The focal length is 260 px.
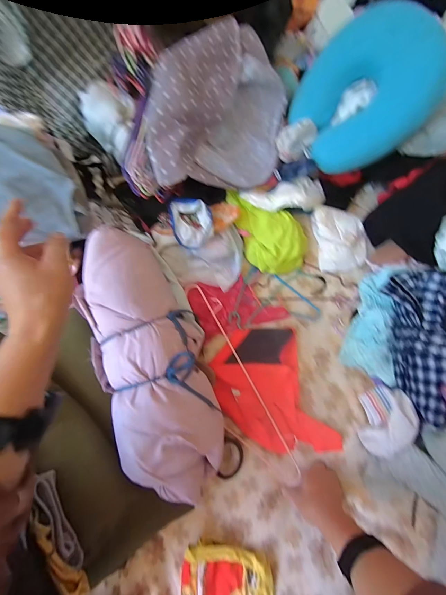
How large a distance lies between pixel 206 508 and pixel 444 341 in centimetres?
53.7

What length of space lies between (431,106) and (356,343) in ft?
1.56

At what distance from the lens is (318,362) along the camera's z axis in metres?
0.58

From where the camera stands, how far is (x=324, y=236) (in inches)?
24.45

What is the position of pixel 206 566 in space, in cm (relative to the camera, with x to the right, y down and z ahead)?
(-2.9, 47.4, 46.3)

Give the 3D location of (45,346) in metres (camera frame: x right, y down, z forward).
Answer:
(-0.169, 0.047, 0.251)

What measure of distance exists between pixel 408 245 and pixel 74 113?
814 mm

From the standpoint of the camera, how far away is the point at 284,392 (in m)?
0.55

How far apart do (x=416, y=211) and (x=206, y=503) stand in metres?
0.73

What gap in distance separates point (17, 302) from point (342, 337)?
0.57 metres

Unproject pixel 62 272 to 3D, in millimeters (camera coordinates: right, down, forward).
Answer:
(-168, -26, 275)

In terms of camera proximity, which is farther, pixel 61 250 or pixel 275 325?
pixel 275 325

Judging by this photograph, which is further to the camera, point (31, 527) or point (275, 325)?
point (275, 325)

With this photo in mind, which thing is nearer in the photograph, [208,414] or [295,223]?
[208,414]

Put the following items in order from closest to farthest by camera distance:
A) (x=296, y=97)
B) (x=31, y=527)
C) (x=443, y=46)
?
1. (x=31, y=527)
2. (x=443, y=46)
3. (x=296, y=97)

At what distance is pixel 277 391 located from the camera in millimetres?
551

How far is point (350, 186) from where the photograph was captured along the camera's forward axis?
2.136 feet

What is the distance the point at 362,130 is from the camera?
56.2 centimetres

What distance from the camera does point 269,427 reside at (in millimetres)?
528

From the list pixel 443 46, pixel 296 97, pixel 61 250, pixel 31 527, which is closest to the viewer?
pixel 61 250

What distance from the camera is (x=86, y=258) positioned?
475 millimetres

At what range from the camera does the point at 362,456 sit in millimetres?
526

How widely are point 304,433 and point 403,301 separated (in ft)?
1.06
